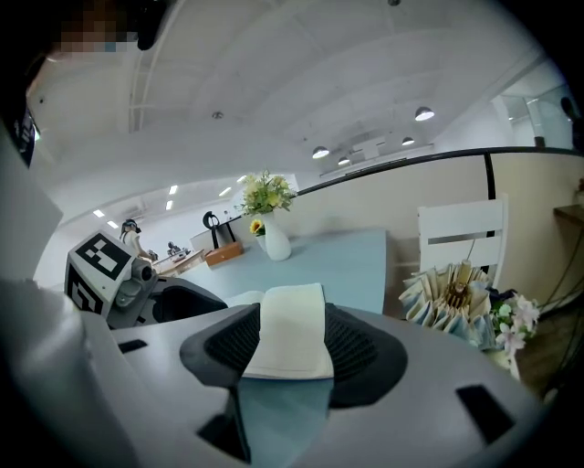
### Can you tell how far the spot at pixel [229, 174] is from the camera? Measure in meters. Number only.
2.96

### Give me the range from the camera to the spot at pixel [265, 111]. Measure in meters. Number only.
2.74

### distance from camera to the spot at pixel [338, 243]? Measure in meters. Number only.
0.54

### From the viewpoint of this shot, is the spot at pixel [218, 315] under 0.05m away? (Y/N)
N

